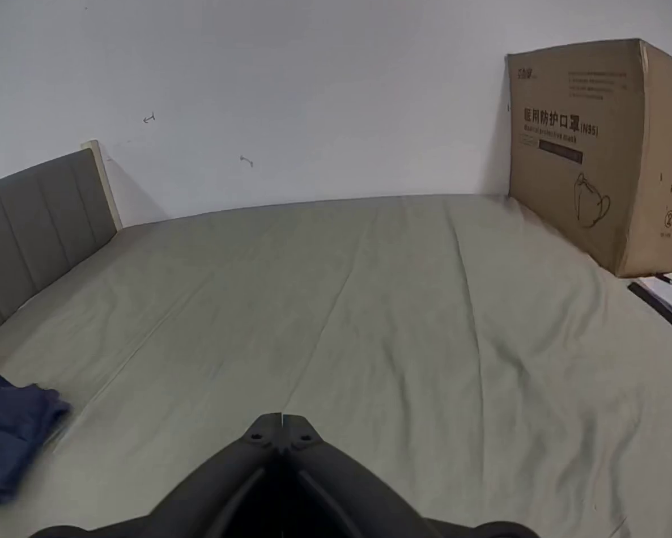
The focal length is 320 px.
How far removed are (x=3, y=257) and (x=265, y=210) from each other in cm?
82.3

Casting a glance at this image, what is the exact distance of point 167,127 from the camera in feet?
3.178

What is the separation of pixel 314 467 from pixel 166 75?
1.224 meters

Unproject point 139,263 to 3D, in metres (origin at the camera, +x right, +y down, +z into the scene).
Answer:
(-0.520, -0.019, 0.749)

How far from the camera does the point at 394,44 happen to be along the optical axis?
2.860 ft

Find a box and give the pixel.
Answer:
[619, 152]

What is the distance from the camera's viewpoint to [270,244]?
2.535ft

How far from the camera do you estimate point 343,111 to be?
3.195 ft

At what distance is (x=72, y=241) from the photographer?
818mm

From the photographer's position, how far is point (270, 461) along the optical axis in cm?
7.6

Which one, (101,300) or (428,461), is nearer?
(428,461)

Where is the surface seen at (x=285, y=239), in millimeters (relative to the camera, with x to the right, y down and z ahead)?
(-124, -73, 788)

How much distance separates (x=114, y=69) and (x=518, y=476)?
1.479 m

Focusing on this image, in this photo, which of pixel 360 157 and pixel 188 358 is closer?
pixel 188 358

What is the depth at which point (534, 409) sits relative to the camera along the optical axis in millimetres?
310

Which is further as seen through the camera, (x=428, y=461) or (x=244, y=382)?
(x=244, y=382)

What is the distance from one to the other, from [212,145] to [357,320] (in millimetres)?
857

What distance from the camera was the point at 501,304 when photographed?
49.3 centimetres
